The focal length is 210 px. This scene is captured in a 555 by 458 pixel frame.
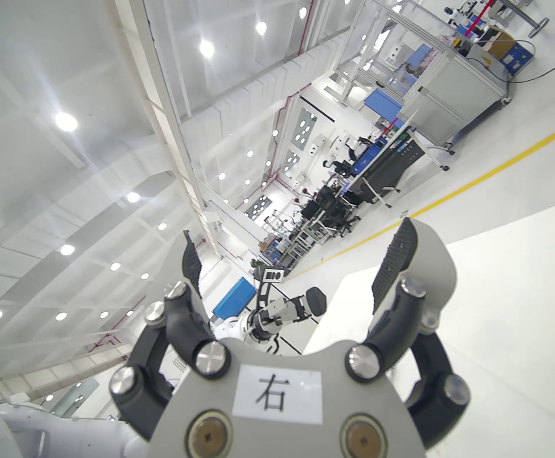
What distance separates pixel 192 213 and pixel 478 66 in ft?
18.755

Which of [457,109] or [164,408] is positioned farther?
[457,109]

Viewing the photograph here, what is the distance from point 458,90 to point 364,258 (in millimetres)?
2227

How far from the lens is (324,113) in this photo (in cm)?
544.6

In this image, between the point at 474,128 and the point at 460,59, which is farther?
the point at 474,128

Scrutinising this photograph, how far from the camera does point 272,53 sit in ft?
12.007

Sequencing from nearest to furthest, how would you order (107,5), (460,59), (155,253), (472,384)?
(472,384), (107,5), (460,59), (155,253)

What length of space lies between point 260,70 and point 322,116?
230.5 centimetres

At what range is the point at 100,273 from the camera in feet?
12.472

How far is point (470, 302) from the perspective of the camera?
0.303 metres

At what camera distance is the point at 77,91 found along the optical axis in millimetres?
2148

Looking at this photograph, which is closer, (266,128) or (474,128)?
(474,128)

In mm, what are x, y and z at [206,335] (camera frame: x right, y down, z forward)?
(-24, 39, 67)

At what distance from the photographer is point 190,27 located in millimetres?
2393

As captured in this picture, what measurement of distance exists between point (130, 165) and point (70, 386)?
4.748 meters

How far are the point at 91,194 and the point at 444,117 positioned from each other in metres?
4.863

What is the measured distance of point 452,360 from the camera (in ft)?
0.871

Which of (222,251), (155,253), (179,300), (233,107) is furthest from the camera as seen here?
(222,251)

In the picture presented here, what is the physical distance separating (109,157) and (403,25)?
4.131 meters

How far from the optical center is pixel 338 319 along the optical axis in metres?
0.630

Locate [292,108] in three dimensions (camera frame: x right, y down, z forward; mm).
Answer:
(360, -3049, 5681)

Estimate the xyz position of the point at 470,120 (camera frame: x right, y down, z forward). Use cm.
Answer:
(225.0, -115.6, 231.0)

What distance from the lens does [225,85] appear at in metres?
3.428
